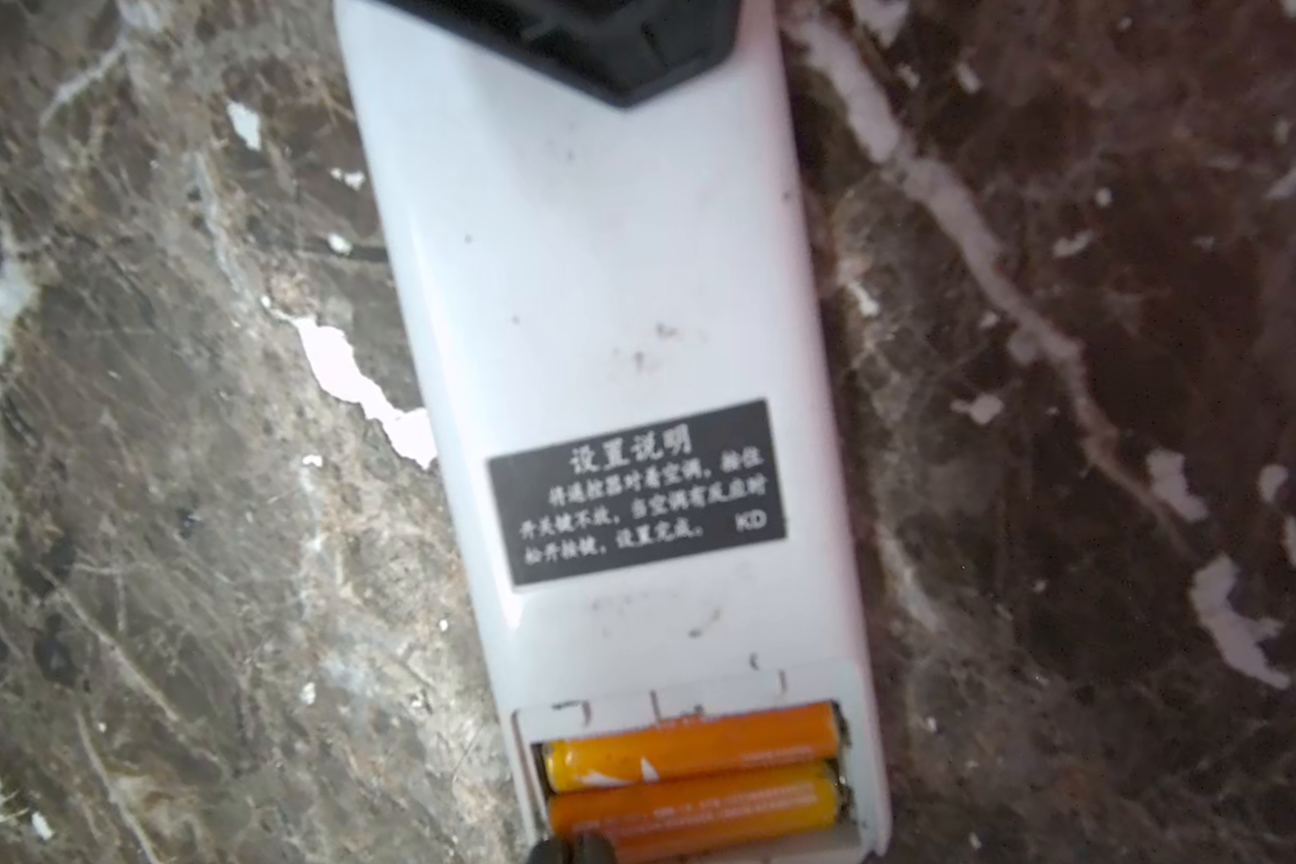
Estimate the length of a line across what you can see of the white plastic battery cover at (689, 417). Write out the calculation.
Physical size ≈ 5.1 cm
Endpoints: (438, 456), (828, 397)
Apparent size = √((828 - 438)² + (456 - 397)²) = 394 px
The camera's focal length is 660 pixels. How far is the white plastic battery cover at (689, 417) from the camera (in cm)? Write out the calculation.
Depth = focal length · physical size / apparent size = 660 · 5.1 / 394 = 8.5 cm
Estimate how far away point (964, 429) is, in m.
0.097
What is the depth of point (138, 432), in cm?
11.4
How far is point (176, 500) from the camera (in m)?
0.115
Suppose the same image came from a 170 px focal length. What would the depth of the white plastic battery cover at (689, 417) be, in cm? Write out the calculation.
Depth = focal length · physical size / apparent size = 170 · 5.1 / 394 = 2.2 cm
